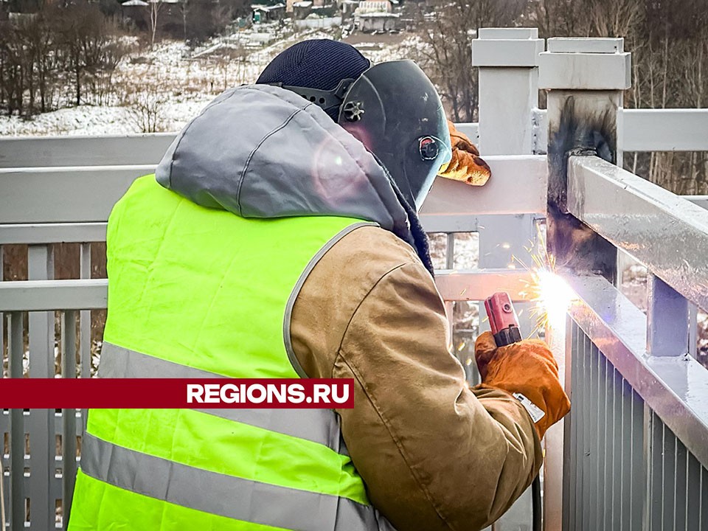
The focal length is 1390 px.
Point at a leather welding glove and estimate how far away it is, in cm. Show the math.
Position in the image: (523, 376)
Edges: (479, 336), (566, 413)
Apparent size = sqrt((566 - 479)^2 + (413 - 336)^2) = 116 px
True size: about 19.4 cm
Depth = focal length * true size / apparent size = 1390 * 19.4 / 116 = 232.5 cm
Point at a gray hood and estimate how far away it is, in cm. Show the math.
Position in the image: (279, 162)
Edges: (178, 138), (394, 191)
Apparent size = sqrt((394 - 178)^2 + (191 - 138)^2) = 222 px
True size: about 32.4 cm
Depth = focal length * true size / apparent size = 1390 * 32.4 / 222 = 202.9 cm
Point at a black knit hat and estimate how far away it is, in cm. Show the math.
Position in the image: (316, 66)
Edges: (263, 70), (368, 61)
Apparent size = sqrt((368 - 263)^2 + (70 - 61)^2) = 105 px
True size: about 16.4 cm
Depth = focal length * true size / apparent size = 1390 * 16.4 / 105 = 217.1 cm
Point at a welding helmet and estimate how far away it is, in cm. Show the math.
Position in the image: (373, 107)
Edges: (290, 46), (445, 163)
Apparent size = sqrt((445 - 290)^2 + (163 - 46)^2) = 194 px
True size: about 31.1 cm
Depth = focal length * true size / apparent size = 1390 * 31.1 / 194 = 222.8 cm
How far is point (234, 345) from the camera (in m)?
2.004
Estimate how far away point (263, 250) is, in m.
2.009
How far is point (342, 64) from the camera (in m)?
2.179
